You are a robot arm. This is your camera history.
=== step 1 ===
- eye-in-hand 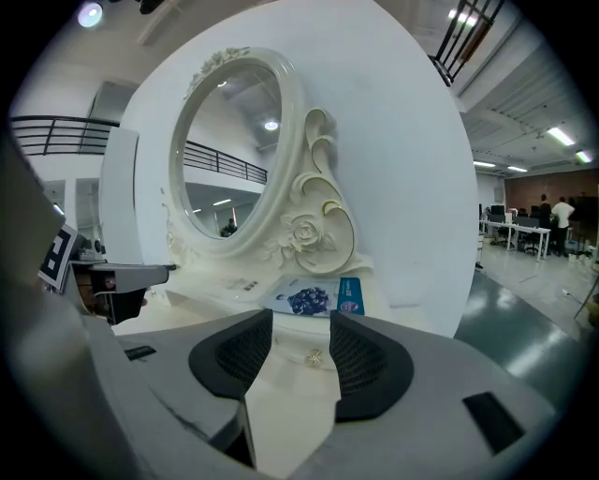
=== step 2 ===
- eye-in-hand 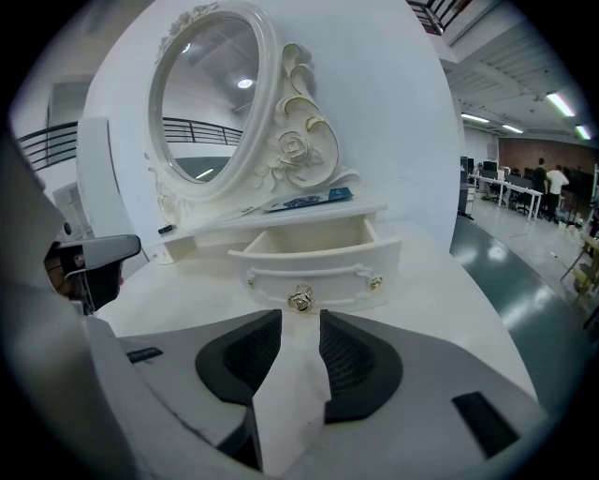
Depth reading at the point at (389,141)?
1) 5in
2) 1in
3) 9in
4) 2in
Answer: 3)
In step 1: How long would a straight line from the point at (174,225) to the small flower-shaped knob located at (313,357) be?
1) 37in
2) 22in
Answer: 2)
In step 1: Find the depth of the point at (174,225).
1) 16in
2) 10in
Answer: 1)
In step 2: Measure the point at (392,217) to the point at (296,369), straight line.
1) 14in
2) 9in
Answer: 1)
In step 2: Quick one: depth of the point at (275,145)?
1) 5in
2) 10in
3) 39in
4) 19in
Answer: 2)
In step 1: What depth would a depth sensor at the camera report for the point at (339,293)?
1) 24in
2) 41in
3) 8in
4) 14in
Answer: 3)
